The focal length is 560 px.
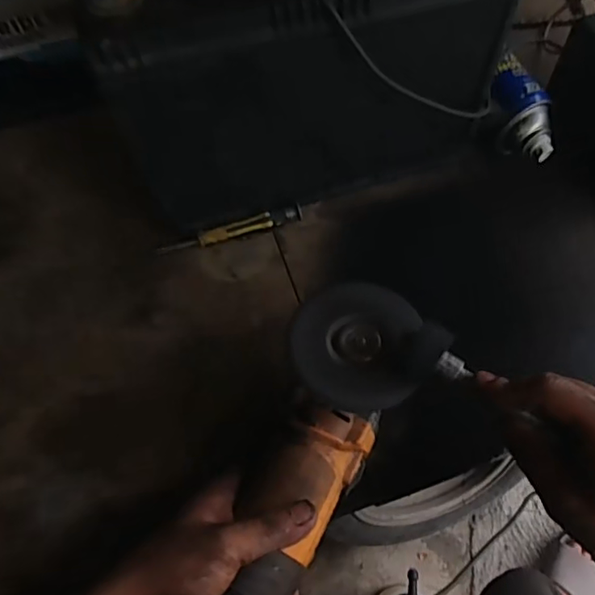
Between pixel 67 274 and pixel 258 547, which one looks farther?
pixel 67 274

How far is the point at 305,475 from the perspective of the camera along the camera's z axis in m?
0.358

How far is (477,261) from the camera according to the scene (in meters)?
0.489

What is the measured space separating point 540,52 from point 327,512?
0.558 meters

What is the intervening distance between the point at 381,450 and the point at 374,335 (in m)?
0.117

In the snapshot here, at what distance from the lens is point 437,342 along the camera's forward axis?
1.114ft

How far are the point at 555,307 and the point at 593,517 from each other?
24.2cm

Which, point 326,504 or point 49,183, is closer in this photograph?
point 326,504

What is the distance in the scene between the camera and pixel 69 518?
418 mm

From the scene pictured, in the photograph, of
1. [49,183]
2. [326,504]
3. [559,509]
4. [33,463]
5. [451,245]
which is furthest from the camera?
[49,183]

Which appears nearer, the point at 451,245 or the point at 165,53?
the point at 165,53

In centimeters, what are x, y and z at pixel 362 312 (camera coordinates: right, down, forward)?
(4.6, 1.1, 38.7)

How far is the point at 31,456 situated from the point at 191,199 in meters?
0.243

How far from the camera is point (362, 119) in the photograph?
19.34 inches

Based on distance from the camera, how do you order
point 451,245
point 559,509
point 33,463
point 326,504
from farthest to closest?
point 451,245, point 33,463, point 326,504, point 559,509

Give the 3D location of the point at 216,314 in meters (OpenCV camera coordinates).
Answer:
(-0.069, 0.017, 0.493)

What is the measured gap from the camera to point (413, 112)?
19.04 inches

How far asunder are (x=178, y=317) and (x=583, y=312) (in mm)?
360

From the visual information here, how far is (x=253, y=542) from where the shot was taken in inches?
12.38

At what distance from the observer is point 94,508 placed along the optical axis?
417 millimetres

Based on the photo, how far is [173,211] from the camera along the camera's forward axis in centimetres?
48.7

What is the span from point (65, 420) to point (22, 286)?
0.455 feet

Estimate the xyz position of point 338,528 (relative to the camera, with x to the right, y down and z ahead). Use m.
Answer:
(0.086, 0.479, 1.108)
